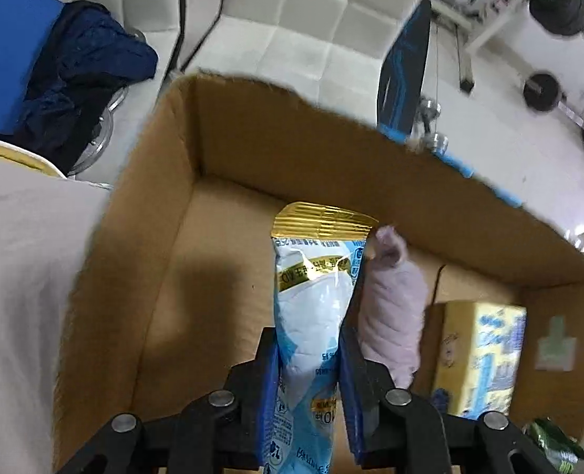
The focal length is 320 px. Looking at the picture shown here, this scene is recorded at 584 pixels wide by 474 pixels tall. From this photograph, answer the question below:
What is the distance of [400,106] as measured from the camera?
3.325 ft

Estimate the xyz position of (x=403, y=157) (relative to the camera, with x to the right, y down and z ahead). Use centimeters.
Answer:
(5.5, -4.0, 15.0)

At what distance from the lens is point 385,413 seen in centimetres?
6.7

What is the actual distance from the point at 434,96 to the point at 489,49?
829 mm

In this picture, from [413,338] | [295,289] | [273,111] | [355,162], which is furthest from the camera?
[413,338]

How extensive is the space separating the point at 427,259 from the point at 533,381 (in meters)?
0.161

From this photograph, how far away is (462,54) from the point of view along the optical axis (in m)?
1.314

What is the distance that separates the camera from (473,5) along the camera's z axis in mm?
1157

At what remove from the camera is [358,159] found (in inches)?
6.49

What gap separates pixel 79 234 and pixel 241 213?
4.82 inches

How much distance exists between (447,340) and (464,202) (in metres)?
0.111

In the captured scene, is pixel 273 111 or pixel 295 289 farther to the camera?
pixel 273 111

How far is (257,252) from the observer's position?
0.224 metres

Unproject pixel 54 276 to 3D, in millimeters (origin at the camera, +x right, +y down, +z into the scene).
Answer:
(-173, 27, 187)

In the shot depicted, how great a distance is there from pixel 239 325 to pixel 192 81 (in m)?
0.156

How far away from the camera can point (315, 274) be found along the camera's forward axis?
11.0 centimetres

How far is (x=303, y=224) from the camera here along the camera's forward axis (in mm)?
122

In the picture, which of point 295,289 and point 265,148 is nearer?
point 295,289

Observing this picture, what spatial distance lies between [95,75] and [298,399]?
626 mm

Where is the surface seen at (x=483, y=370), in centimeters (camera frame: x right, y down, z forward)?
(13.8, 9.6, 18.9)

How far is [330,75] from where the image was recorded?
0.630 m

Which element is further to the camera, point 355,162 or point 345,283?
point 355,162

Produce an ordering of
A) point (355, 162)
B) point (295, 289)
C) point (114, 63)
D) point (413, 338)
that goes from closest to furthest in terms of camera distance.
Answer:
point (295, 289)
point (355, 162)
point (413, 338)
point (114, 63)
